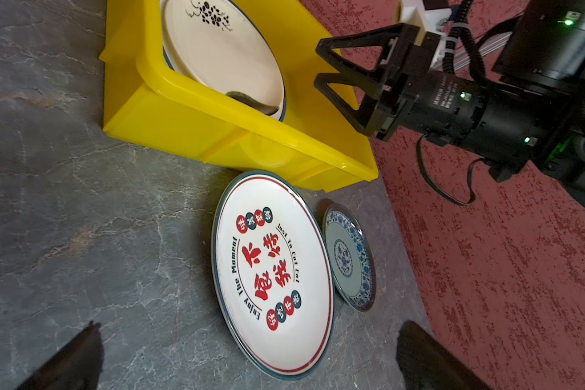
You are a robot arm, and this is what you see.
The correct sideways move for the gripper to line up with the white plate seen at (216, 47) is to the left.
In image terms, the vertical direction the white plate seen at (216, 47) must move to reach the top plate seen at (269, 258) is down.
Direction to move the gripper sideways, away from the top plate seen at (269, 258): left.
